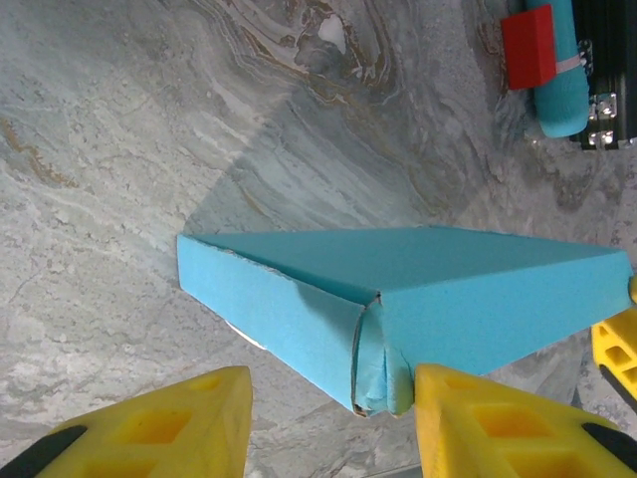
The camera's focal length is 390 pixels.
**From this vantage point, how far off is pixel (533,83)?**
13.3in

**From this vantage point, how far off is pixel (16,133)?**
5.8in

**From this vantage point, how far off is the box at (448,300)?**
4.2in

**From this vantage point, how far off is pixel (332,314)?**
3.8in

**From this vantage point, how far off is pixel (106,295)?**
6.9in

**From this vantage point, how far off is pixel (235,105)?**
7.8in

